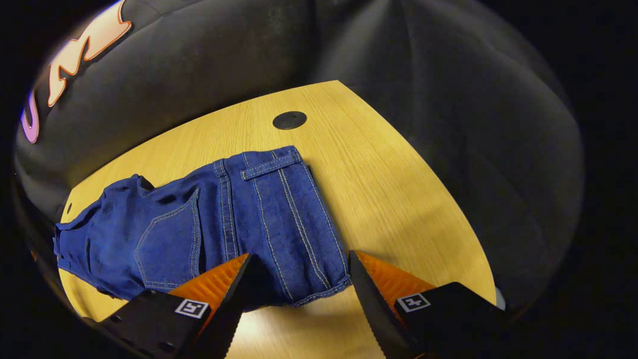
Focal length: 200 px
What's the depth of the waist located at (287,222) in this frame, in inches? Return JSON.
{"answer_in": 5.9}
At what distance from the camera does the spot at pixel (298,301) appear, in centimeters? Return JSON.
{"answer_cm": 11.5}
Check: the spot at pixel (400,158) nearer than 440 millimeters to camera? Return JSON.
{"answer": true}
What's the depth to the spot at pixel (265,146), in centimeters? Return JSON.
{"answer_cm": 25.2}
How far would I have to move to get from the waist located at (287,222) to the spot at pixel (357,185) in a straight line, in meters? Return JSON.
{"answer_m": 0.084}
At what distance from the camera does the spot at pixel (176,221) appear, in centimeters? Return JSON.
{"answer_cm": 15.2}
